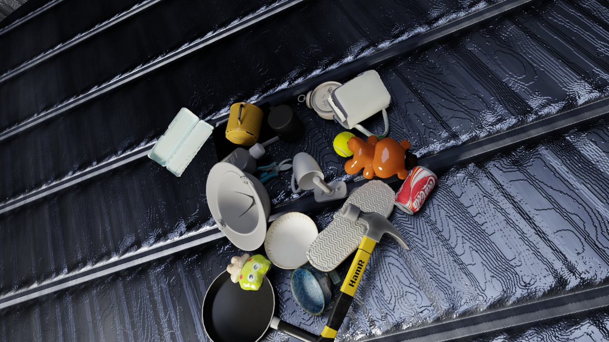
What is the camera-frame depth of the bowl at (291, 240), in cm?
109.1
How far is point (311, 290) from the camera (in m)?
0.988
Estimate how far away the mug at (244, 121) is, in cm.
126.6
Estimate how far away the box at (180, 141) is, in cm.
139.7
